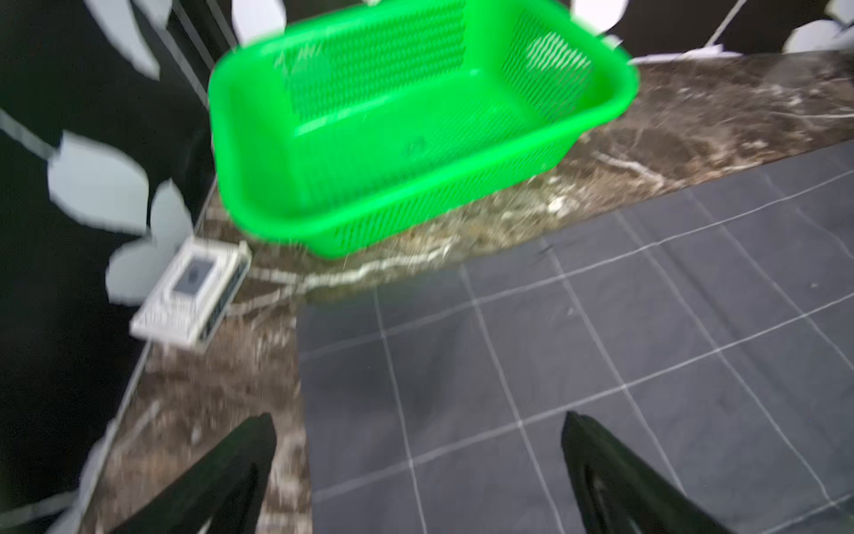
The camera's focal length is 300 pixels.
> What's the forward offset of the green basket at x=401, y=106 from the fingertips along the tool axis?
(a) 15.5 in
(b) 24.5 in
a
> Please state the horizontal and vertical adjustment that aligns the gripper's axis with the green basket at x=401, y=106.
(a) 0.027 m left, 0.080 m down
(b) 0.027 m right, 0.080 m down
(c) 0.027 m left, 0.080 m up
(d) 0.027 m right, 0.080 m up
c
